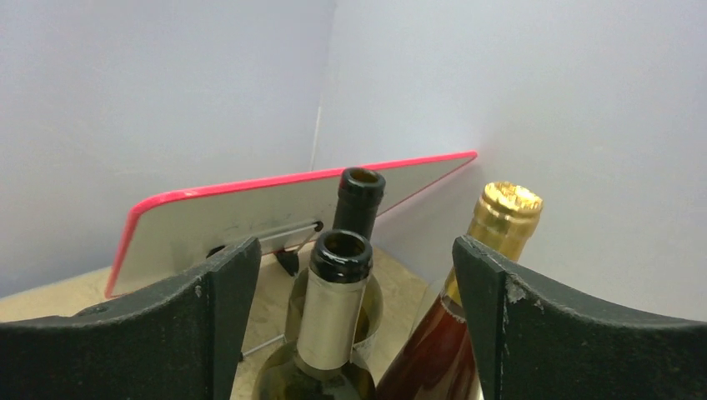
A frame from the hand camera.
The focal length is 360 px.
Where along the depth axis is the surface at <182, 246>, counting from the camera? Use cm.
34 centimetres

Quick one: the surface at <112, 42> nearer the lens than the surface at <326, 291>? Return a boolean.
false

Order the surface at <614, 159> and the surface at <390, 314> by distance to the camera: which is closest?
the surface at <614, 159>

